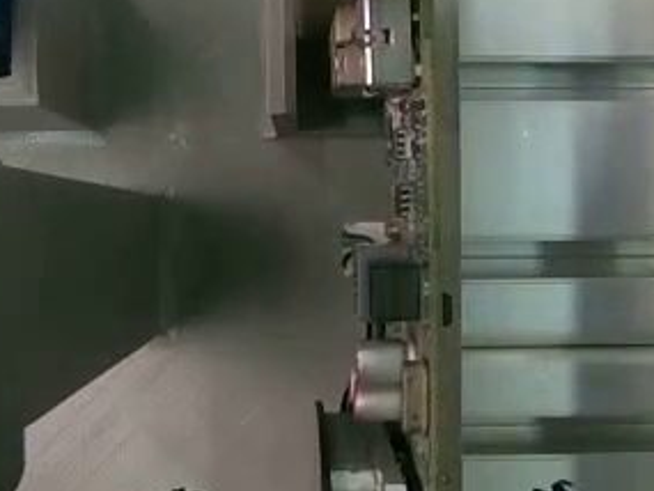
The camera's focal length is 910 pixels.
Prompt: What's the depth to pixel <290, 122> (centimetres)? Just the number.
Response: 16.9

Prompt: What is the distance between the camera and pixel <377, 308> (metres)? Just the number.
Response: 0.127

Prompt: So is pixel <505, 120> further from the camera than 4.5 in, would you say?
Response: Yes.

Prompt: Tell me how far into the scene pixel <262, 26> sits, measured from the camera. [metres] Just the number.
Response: 0.195

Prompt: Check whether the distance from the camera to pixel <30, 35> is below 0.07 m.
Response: No.

